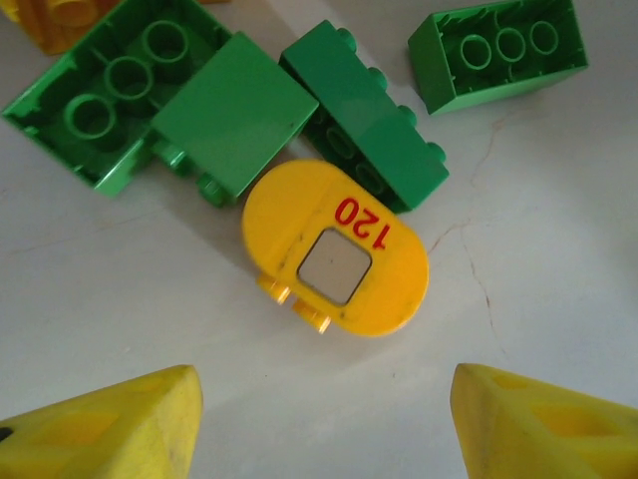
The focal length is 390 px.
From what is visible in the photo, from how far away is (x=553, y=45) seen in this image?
15.2 cm

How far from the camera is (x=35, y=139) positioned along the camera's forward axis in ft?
0.35

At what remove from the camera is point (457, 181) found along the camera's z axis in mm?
164

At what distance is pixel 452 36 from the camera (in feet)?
0.48

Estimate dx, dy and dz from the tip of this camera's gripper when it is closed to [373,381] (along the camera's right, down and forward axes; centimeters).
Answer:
(1.9, 2.1, 5.9)

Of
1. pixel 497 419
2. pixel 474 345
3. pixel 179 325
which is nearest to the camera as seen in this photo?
pixel 497 419

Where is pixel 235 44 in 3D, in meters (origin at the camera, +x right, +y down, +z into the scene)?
(-0.024, -0.056, 0.113)

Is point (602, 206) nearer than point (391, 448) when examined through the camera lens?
No

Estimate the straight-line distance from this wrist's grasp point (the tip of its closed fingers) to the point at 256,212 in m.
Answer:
0.05

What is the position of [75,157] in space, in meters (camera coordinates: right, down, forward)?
(-0.071, -0.024, 0.113)

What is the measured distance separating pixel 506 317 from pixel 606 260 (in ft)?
0.20

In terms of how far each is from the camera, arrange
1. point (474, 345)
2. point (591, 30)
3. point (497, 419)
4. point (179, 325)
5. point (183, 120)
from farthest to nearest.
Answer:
point (591, 30) > point (474, 345) > point (179, 325) > point (183, 120) > point (497, 419)

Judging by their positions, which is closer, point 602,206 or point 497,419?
point 497,419

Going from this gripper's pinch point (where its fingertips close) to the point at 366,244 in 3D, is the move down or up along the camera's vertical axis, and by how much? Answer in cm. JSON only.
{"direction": "up", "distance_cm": 3.3}

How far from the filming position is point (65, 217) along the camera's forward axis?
129mm

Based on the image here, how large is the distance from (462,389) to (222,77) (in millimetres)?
103

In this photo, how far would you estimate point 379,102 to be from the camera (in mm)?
123

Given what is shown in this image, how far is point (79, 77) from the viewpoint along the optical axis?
11.5 cm

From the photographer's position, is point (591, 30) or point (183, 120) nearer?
point (183, 120)

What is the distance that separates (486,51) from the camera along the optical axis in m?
0.14

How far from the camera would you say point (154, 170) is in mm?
136

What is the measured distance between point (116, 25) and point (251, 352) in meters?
0.11

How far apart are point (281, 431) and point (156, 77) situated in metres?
0.13

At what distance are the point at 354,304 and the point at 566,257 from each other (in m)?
0.12

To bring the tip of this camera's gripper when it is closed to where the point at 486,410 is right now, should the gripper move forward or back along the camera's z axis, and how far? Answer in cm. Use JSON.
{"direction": "back", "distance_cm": 1.8}

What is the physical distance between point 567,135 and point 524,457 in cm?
16.4

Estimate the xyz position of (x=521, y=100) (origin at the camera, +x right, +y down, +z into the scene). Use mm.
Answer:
(90, -62, 174)
